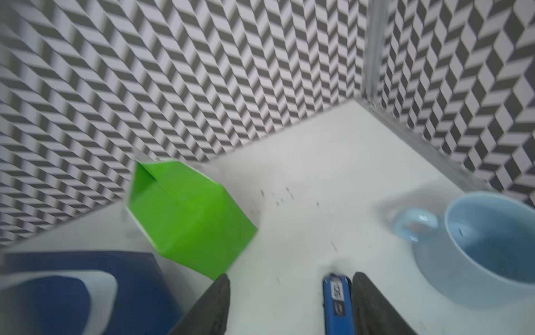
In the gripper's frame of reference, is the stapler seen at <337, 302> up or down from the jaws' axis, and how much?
down by 14.7 centimeters

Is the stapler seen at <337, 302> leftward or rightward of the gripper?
right

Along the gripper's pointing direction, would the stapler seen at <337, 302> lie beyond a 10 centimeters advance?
no

